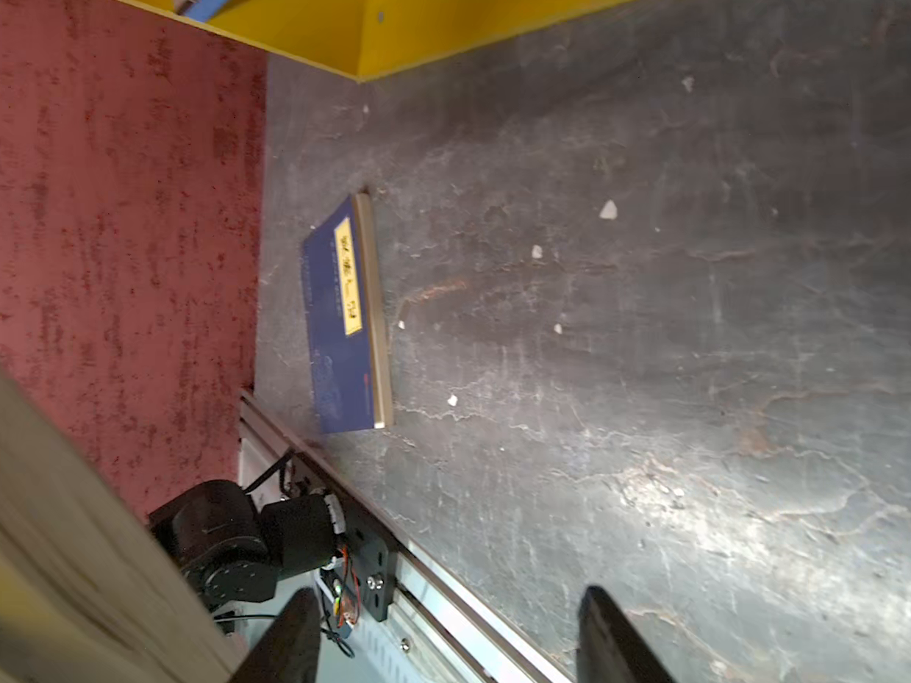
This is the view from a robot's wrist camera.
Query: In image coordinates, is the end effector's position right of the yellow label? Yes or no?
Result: yes
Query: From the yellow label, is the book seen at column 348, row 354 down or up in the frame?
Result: down
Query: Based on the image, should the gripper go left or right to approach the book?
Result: left
